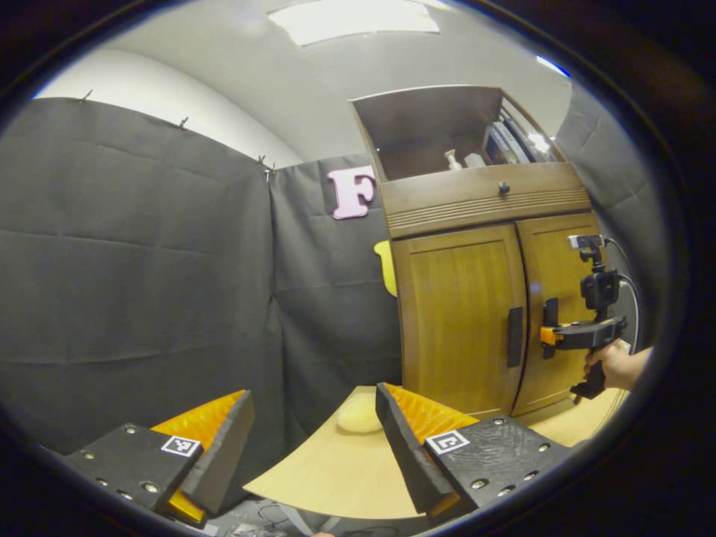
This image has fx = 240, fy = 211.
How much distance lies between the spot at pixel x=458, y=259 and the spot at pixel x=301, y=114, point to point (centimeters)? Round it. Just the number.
270

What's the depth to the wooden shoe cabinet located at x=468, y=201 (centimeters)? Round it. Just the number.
46

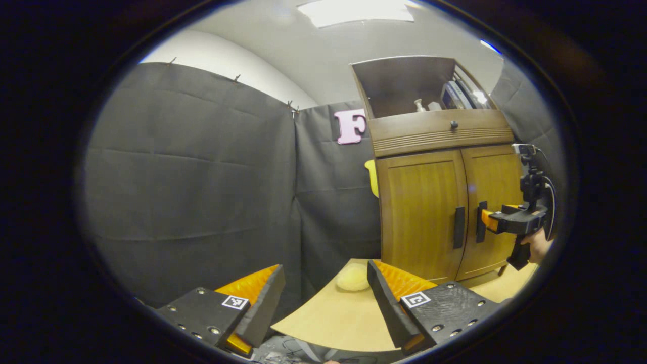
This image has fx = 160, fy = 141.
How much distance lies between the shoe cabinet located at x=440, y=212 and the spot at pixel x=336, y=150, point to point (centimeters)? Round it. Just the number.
95

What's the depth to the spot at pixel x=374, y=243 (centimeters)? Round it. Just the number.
104

